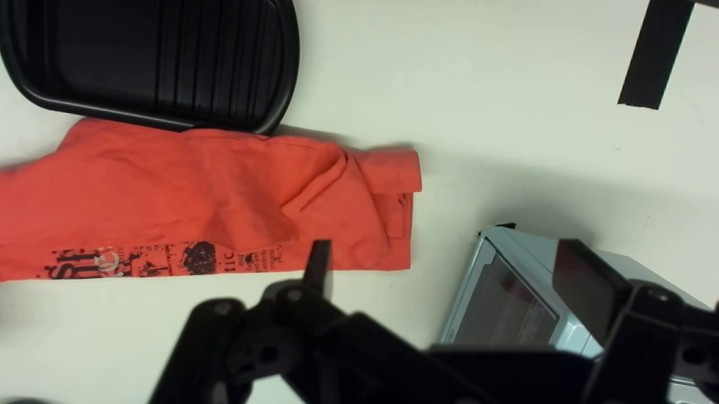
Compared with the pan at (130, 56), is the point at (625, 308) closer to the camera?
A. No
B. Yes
B
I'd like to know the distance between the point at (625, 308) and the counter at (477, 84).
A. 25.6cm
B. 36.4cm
B
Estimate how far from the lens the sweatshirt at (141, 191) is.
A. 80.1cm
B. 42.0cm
B
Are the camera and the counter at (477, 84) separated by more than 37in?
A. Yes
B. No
B
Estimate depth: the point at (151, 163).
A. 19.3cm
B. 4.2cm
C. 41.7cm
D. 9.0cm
C
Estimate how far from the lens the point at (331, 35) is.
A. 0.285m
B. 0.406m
B
